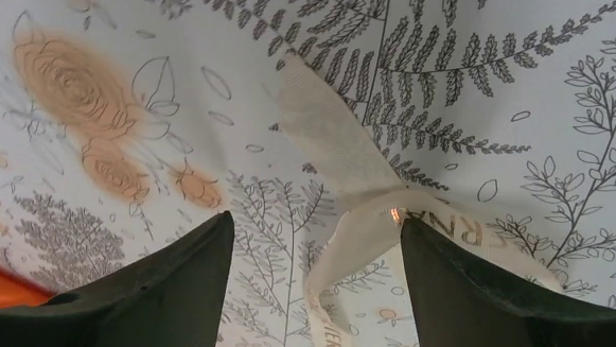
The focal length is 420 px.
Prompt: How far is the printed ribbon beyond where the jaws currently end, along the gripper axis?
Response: 0.014 m

